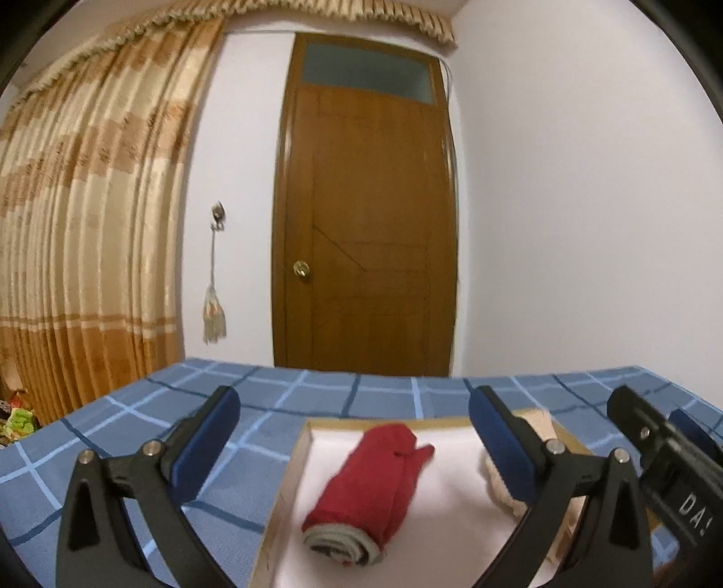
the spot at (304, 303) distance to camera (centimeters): 121
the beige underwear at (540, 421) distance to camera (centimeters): 20
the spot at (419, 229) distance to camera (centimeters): 128
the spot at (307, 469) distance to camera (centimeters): 25
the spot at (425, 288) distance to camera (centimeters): 133
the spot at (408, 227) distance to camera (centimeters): 127
